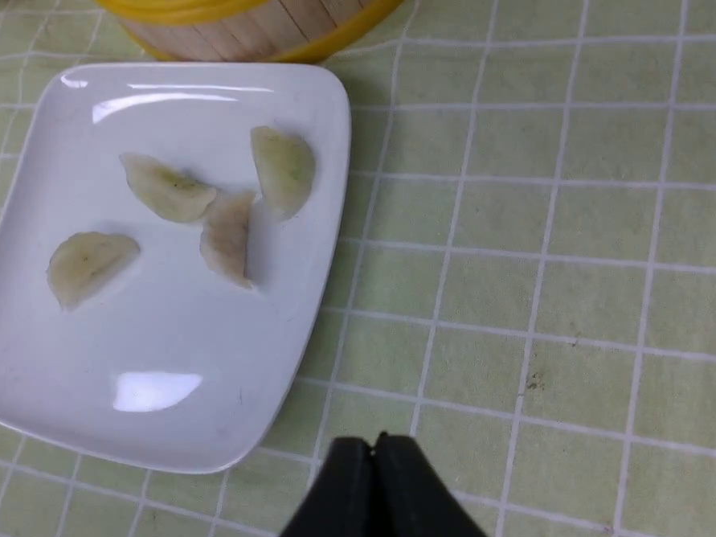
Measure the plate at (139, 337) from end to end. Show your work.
Physical span ≈ 24.0 cm
Edge pixels: (93, 455), (223, 63)
Span in the image = √((223 − 93)² + (455 − 63)²) = 413 px
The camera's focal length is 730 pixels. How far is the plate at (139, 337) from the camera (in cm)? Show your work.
Distance from the camera = focal length × physical span ÷ span in the image = 730 × 24.0 ÷ 413 = 42.4 cm
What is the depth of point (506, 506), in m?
0.314
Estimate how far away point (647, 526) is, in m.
0.289
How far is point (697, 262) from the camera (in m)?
0.317
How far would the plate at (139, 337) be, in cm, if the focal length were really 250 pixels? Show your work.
Distance from the camera = focal length × physical span ÷ span in the image = 250 × 24.0 ÷ 413 = 14.5 cm
